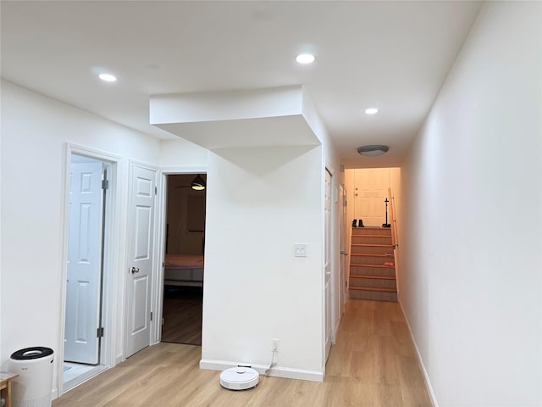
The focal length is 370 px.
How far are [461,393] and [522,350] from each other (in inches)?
38.4

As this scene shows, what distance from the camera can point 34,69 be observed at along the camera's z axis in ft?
7.82

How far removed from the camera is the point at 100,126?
3475 mm

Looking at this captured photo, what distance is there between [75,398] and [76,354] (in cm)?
82

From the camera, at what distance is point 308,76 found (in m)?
2.42

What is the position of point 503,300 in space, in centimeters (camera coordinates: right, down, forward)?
(88, 37, 139)

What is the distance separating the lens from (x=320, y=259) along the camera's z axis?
11.1 ft

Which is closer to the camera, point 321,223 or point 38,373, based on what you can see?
point 38,373

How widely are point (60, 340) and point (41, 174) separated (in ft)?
4.45

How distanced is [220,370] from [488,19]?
339 cm

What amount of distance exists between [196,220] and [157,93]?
605 centimetres

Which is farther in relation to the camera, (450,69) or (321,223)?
(321,223)

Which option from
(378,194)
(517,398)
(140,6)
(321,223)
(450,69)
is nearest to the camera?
(517,398)

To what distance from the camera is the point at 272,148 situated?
3.54 metres

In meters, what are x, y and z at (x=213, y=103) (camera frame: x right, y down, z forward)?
(-0.42, -0.74, 2.72)

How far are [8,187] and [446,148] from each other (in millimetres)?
2996

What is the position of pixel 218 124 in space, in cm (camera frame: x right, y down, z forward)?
(-40, -60, 279)

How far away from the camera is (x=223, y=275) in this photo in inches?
142

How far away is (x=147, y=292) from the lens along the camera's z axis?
420cm

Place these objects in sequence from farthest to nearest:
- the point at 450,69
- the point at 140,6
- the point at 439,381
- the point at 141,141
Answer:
the point at 141,141 → the point at 439,381 → the point at 450,69 → the point at 140,6

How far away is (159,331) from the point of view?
14.4ft

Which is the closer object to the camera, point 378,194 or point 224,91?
point 224,91

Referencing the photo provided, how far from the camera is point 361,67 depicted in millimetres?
2270
